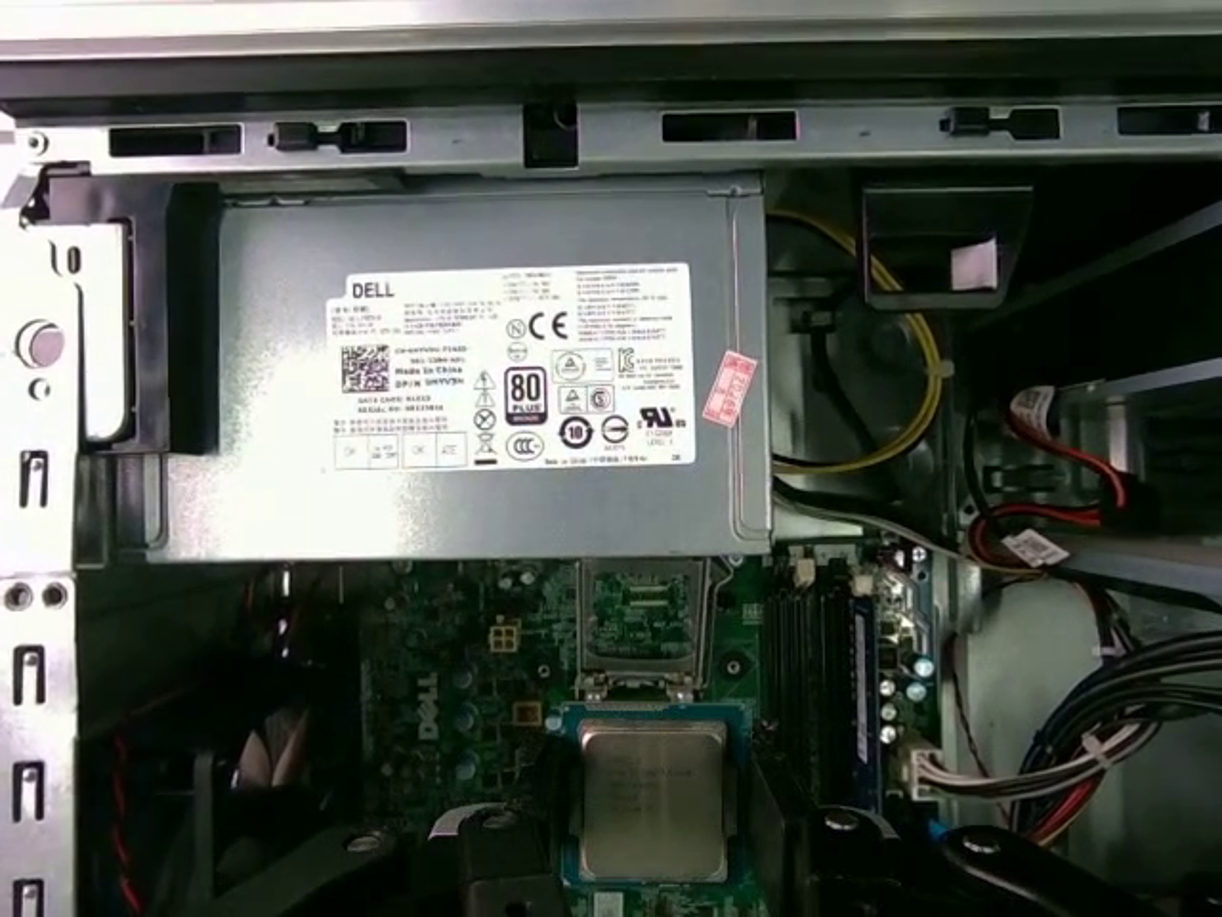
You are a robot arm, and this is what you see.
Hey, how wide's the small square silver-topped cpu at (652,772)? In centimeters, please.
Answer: about 2.8 centimeters
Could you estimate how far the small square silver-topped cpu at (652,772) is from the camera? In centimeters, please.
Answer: about 15.0 centimeters
